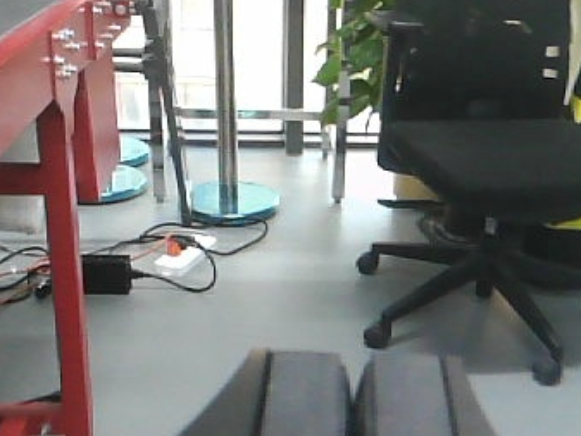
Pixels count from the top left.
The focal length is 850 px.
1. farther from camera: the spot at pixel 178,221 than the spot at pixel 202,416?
Yes
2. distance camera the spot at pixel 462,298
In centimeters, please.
About 211 centimetres
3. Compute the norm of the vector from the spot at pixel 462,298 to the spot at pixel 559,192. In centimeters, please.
About 60 centimetres
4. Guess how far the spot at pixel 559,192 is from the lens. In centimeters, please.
About 157 centimetres
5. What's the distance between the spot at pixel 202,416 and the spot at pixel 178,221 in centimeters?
About 250 centimetres
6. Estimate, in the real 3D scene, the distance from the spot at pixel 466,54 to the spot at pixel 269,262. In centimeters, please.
About 76 centimetres
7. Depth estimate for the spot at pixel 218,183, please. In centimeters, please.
About 261 centimetres
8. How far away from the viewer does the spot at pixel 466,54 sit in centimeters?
About 210 centimetres
